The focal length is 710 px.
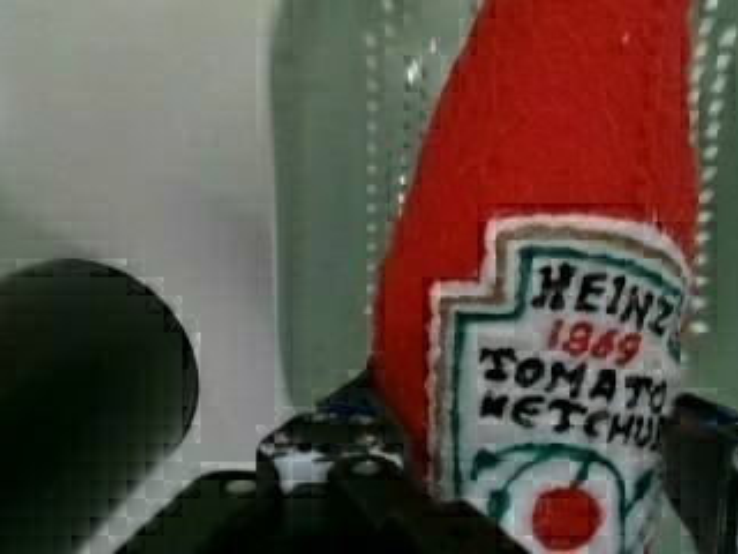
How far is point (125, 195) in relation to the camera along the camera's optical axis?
0.279 meters

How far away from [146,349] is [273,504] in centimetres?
17.1

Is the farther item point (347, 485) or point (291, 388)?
point (291, 388)

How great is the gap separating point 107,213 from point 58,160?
0.092 feet

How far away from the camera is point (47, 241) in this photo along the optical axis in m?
0.282

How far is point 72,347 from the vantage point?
9.15 inches

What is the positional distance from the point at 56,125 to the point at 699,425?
250mm

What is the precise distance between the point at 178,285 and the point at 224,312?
0.070 feet

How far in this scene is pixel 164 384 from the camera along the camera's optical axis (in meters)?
0.265

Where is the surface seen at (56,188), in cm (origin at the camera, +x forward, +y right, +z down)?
(28.0, -12.3, -3.5)

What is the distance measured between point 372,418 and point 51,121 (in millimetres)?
210

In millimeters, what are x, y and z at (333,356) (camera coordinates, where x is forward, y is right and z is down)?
(271, -14, 30)

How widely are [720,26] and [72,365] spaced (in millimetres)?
233

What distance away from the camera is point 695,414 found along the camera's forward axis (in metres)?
0.136

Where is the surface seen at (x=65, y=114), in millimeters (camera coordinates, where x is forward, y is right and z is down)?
(278, -119, -64)

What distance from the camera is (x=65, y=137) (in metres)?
0.279

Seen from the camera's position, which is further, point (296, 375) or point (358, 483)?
point (296, 375)

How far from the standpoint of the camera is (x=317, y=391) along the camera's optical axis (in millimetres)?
273

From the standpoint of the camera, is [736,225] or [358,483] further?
[736,225]

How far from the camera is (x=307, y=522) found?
0.105m

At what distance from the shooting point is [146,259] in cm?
28.1
